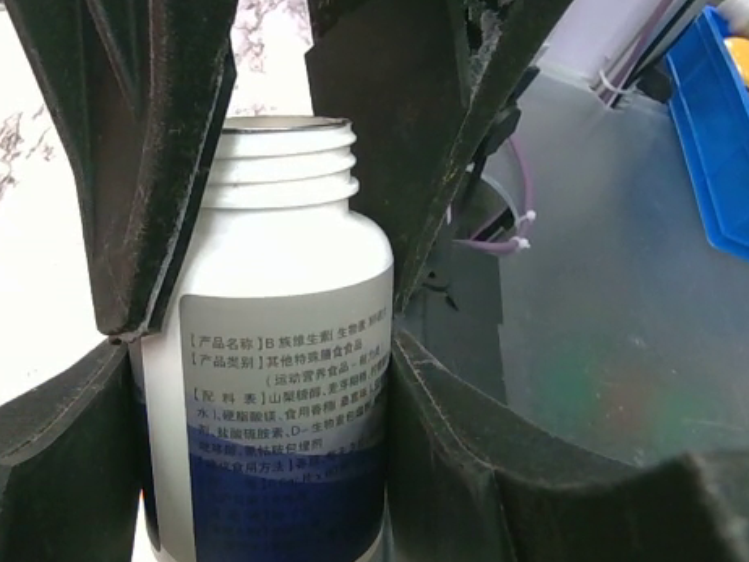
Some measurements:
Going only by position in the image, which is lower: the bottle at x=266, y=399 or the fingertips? The bottle at x=266, y=399 is lower in the image.
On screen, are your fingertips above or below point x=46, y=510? In the image, the fingertips are above point x=46, y=510.
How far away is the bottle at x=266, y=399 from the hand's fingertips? The gap is 45 mm.
